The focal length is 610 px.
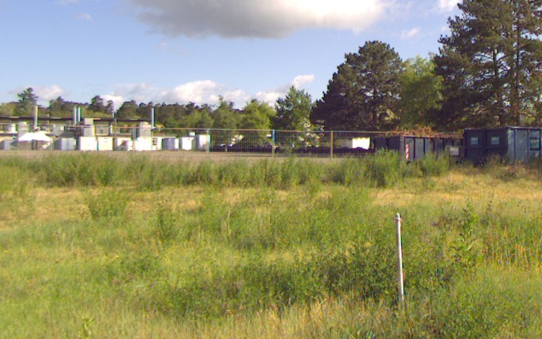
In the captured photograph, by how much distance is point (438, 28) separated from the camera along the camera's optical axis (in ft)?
207

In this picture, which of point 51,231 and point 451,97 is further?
point 451,97

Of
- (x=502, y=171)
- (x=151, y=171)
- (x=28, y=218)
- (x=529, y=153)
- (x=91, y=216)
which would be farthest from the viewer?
(x=529, y=153)

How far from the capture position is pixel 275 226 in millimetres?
8067

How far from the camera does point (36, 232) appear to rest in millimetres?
8935

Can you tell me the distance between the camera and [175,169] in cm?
1716

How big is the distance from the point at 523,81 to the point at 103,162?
4954 centimetres

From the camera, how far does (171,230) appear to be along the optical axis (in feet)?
27.9

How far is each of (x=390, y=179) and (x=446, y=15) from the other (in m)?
49.5

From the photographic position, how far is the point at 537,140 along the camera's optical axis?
78.3ft

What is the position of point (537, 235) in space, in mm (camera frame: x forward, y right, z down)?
(6534, 2952, 715)

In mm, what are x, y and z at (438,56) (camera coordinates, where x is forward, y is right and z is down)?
(60792, 17196, -11169)

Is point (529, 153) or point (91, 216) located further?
point (529, 153)

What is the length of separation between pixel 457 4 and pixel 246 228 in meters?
62.4

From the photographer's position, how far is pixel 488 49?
210 feet

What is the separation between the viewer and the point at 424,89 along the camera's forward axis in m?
76.1

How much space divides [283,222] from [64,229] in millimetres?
3306

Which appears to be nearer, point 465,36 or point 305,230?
point 305,230

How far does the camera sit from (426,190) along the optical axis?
605 inches

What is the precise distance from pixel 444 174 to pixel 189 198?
8935 mm

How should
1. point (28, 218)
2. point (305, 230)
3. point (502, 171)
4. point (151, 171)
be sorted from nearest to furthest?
point (305, 230) < point (28, 218) < point (151, 171) < point (502, 171)

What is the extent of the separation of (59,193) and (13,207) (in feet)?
8.72

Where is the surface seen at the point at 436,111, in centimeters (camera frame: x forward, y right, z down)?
(6214, 1733, -581)
